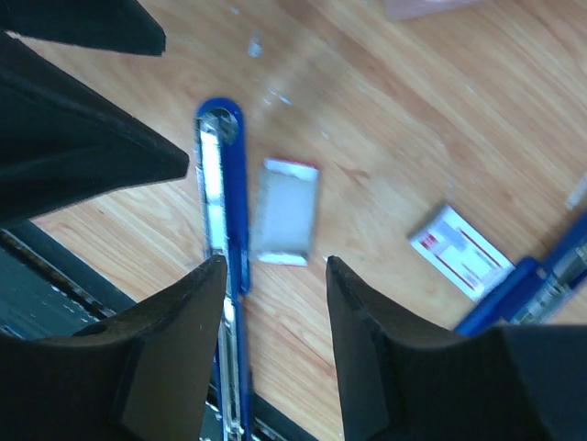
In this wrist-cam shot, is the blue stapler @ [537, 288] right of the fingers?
yes
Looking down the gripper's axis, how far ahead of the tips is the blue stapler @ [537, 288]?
4.0 cm
